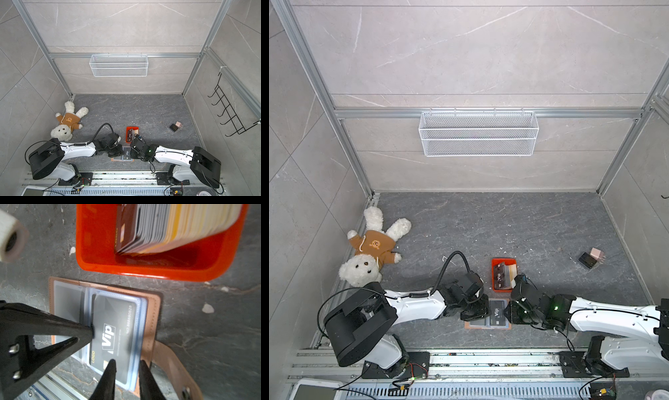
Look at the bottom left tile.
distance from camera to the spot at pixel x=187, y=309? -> 0.093 metres
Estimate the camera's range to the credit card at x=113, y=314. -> 0.116 metres
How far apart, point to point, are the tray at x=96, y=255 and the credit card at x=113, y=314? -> 0.056 metres
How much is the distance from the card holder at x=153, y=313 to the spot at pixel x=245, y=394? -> 0.087 metres
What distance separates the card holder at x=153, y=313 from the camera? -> 0.100 metres
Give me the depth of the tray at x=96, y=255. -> 0.092 metres
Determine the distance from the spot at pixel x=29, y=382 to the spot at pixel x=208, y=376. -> 0.153 metres
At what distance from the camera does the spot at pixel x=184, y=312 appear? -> 0.094 metres
